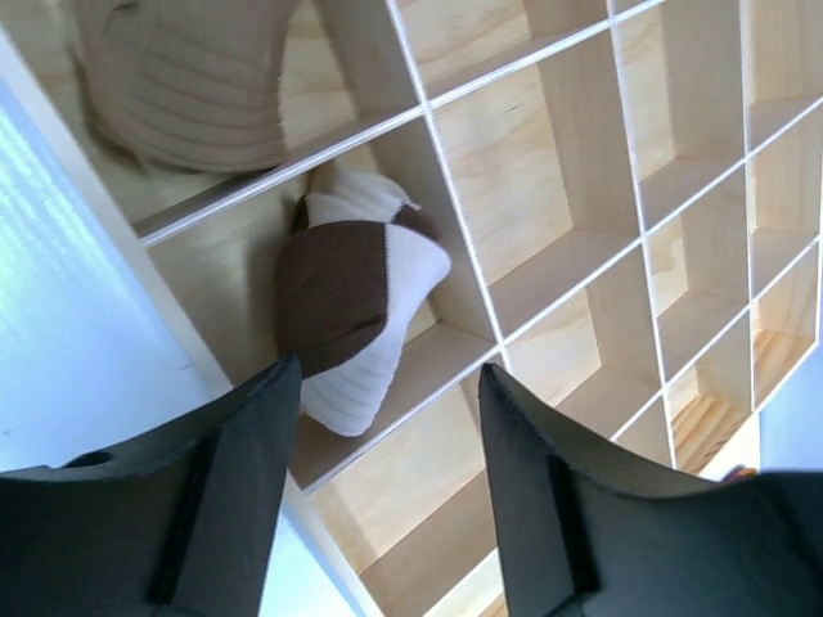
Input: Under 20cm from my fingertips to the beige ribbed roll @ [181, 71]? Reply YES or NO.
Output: YES
